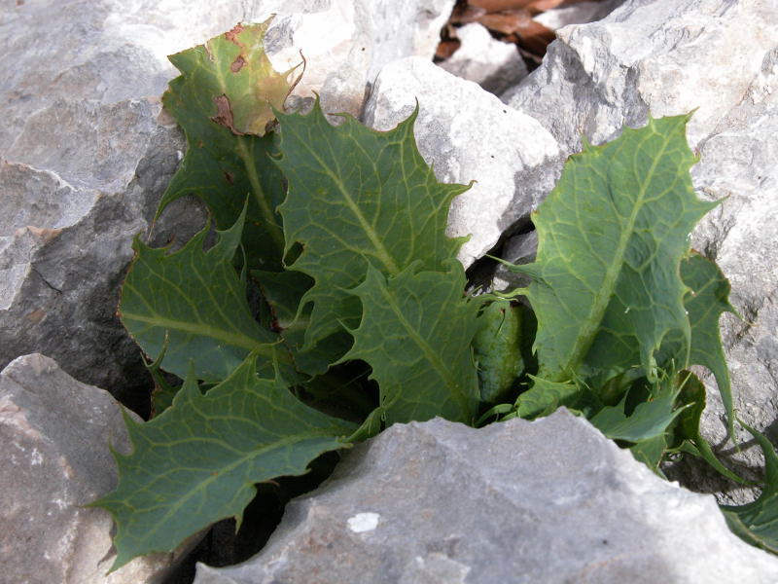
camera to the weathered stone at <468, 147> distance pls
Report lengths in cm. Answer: Its depth is about 48.1 cm.
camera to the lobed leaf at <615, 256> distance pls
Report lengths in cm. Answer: Its depth is about 41.8 cm.
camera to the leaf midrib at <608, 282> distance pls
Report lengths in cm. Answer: Its depth is about 42.2 cm.
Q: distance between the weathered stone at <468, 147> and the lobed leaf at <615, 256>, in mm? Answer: I'd say 91 mm.
